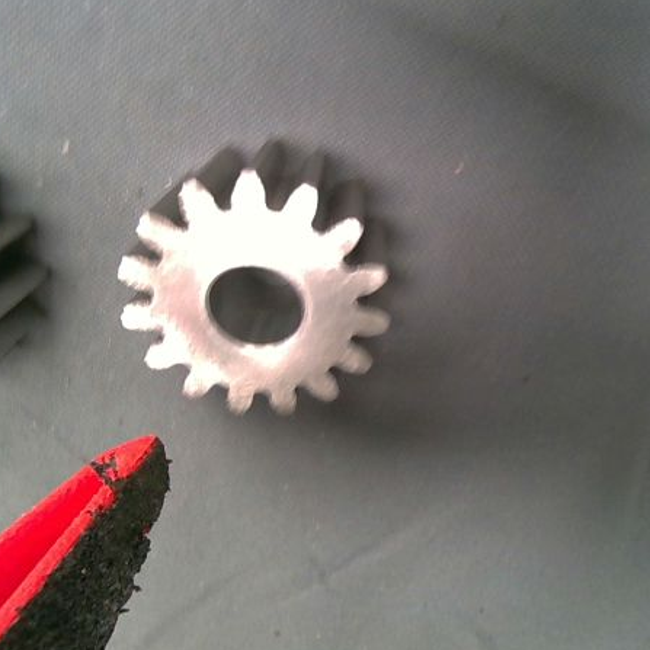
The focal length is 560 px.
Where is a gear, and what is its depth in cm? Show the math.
Position in the image: (218, 242)
Opposite edges: (161, 258), (376, 334)
Size in pixels = sqrt((376 - 161)^2 + (334 - 258)^2) = 228 px
Actual size: about 3.6 cm
Depth = focal length * actual size / size in pixels = 560 * 3.6 / 228 = 8.8 cm
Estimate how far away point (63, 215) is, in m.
0.106
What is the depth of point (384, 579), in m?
0.158
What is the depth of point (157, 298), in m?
0.089
